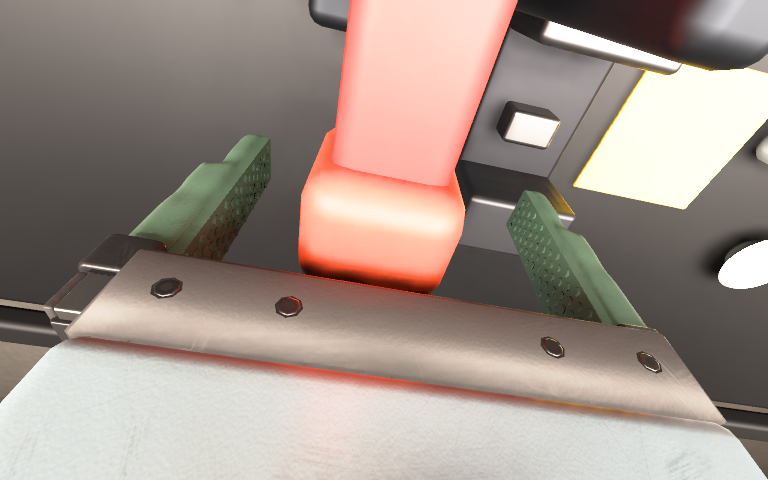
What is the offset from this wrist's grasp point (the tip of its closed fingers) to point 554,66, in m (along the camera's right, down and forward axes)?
(0.095, -0.078, 0.049)

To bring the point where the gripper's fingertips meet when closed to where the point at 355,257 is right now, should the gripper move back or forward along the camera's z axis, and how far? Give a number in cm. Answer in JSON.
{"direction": "back", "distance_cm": 7.9}

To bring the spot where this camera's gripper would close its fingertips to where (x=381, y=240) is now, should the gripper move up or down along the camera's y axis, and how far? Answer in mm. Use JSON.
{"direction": "down", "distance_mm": 25}

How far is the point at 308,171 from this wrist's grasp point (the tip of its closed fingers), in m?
0.139

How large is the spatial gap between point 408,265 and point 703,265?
0.386 metres

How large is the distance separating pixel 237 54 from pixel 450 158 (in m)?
0.214

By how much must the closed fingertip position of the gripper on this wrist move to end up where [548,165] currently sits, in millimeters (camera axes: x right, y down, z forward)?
(111, -28, 88)

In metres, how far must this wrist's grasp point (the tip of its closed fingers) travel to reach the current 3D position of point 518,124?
0.099

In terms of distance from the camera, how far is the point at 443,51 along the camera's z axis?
0.177ft

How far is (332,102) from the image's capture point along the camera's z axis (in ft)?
0.772

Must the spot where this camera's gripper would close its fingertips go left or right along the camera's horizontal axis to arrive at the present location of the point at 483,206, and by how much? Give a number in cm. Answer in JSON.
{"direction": "right", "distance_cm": 5.4}

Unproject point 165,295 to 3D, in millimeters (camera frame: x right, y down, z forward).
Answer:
(-36, 9, 56)

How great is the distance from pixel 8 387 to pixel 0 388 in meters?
0.066

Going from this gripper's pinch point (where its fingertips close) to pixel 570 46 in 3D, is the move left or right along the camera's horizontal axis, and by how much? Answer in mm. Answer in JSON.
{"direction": "right", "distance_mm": 77}

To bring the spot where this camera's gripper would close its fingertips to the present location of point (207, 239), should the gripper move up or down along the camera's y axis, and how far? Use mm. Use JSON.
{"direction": "down", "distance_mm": 25}

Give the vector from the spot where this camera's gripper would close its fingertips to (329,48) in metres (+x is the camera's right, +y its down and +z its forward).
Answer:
(-0.041, -0.097, 0.064)

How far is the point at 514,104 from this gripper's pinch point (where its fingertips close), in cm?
10.7

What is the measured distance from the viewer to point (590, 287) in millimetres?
104

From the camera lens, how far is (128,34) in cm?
21.3

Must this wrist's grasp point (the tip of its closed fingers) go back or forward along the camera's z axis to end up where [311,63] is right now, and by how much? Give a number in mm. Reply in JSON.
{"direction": "forward", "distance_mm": 70}
